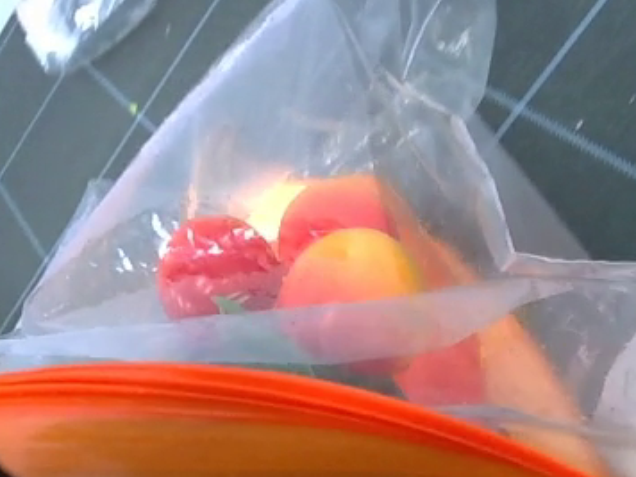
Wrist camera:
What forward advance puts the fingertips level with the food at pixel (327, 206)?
1.1cm
